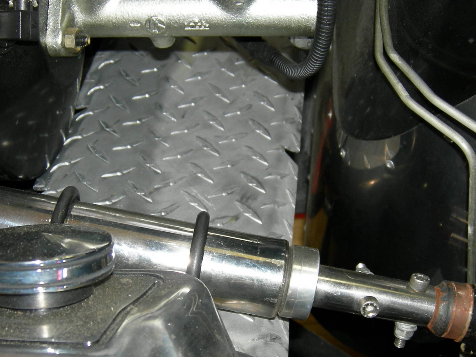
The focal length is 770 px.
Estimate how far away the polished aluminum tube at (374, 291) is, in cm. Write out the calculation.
Edges: (316, 285), (435, 309)
Actual span ≈ 6.6 cm
Span in pixels = sqrt((435 - 316)^2 + (309 - 285)^2) = 121 px
Depth = focal length * actual span / span in pixels = 770 * 6.6 / 121 = 42.0 cm
